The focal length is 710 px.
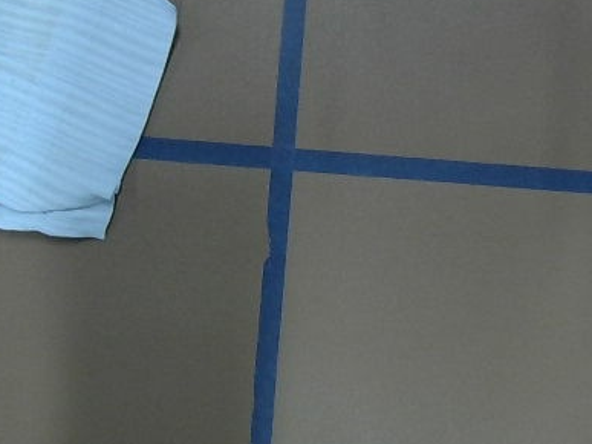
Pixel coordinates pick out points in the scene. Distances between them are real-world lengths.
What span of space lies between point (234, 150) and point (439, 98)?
0.094 metres

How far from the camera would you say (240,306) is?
32.4cm

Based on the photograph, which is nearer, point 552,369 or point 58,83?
point 552,369

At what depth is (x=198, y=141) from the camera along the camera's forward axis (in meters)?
0.326

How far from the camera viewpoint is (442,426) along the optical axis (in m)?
0.313

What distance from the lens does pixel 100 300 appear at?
33.2 centimetres

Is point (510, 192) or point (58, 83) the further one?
point (58, 83)

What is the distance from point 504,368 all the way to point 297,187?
12.4cm

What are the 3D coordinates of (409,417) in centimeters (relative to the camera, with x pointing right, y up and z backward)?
(5.1, -8.9, -31.5)

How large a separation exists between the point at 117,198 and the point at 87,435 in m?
0.110

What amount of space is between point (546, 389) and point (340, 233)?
118 mm

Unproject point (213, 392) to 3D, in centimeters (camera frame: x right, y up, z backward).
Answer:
(-3.8, -7.8, -32.6)

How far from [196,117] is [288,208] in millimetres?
58

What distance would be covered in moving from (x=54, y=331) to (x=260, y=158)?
12.3 cm

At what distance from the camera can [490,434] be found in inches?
12.24

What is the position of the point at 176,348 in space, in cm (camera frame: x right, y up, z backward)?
(-5.4, -5.8, -32.8)

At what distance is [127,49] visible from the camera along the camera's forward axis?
32.8 centimetres

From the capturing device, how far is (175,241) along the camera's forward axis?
328 millimetres

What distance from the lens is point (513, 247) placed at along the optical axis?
1.013 ft

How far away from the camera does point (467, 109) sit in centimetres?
31.1
